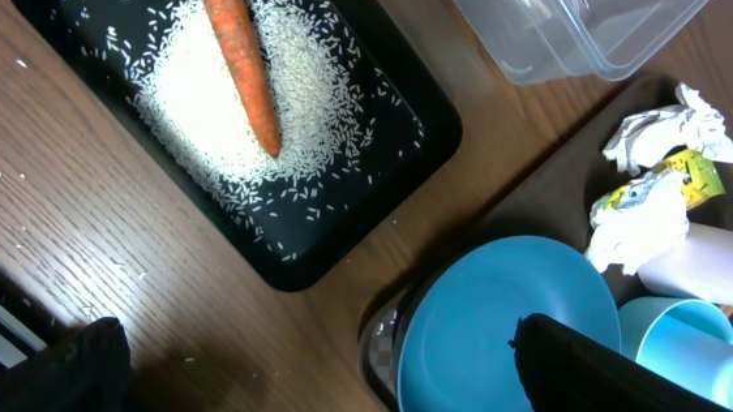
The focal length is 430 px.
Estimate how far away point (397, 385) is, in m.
0.316
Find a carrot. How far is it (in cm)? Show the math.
Location: (224, 0)
Edge pixels: (229, 71), (261, 59)
Apparent size = √((261 − 229)² + (71 − 59)²) = 34 px
Real size ≈ 2.3 cm
Distance from the camera = focal length × real size / apparent size = 430 × 2.3 / 34 = 29.1 cm
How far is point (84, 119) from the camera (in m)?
0.287
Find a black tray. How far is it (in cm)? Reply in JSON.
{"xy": [421, 120], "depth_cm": 34.2}
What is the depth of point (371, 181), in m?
0.337
